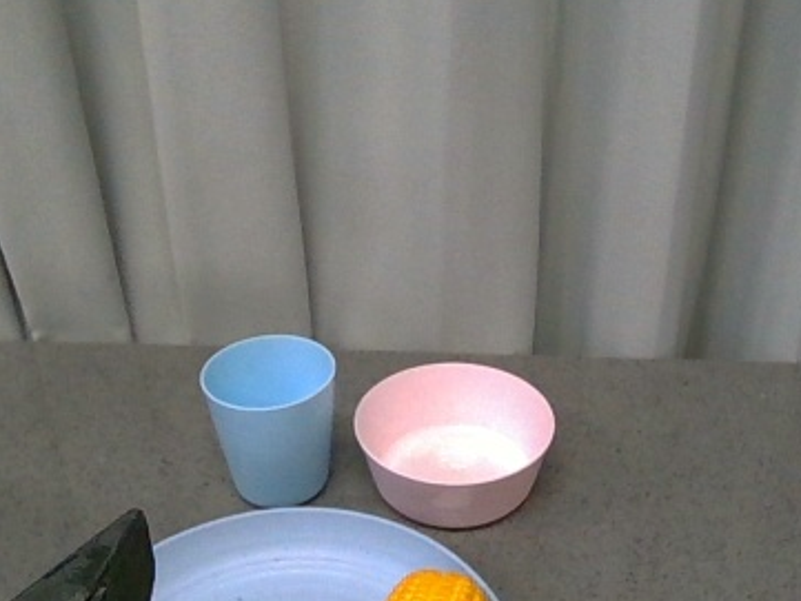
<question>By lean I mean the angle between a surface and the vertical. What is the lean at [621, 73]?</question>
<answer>About 3 deg.</answer>
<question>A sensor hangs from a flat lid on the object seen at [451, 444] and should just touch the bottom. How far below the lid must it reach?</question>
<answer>About 1.6 inches.</answer>
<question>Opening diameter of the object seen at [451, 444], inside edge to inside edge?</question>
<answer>About 4.4 inches.</answer>
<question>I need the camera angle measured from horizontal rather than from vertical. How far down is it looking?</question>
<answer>About 28 deg.</answer>
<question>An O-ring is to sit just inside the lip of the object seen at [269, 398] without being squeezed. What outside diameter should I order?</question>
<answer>About 2.7 inches.</answer>
